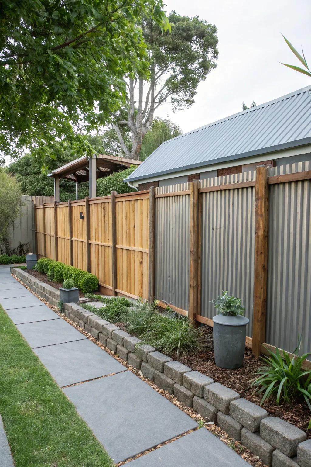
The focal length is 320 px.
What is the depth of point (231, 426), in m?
2.400
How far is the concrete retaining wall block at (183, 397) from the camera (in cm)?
285.4
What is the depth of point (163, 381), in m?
3.102
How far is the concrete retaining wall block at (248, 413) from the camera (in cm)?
232.0
